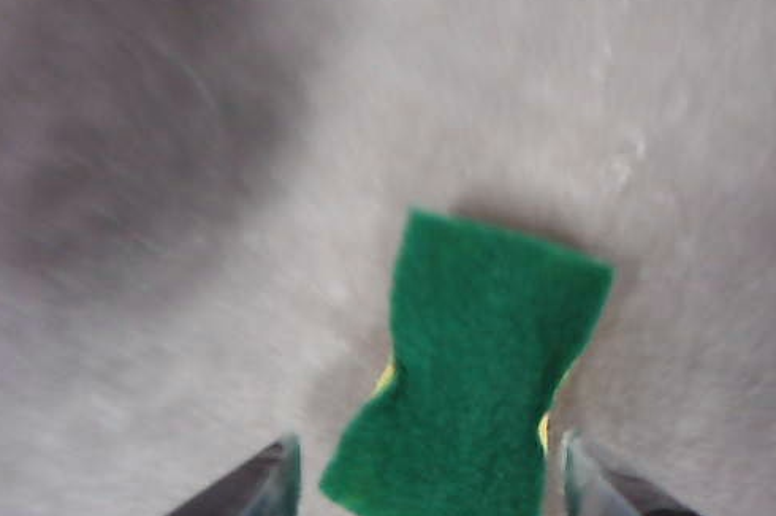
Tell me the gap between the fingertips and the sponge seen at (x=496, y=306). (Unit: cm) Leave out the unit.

9.4

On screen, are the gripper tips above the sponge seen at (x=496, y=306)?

no

